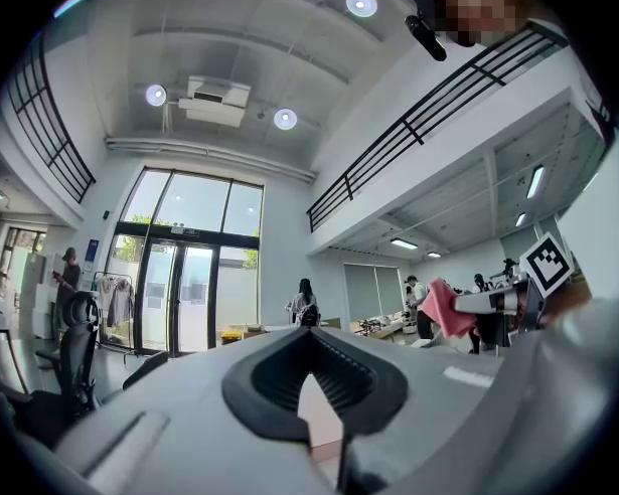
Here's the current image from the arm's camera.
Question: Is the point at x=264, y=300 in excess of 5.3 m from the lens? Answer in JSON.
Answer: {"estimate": false}

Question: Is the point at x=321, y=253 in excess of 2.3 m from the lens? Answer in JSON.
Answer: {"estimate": true}

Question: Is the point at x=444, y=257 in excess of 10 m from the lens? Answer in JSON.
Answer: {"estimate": false}

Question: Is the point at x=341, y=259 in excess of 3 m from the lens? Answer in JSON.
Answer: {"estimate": true}

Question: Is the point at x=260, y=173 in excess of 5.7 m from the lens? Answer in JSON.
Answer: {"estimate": false}

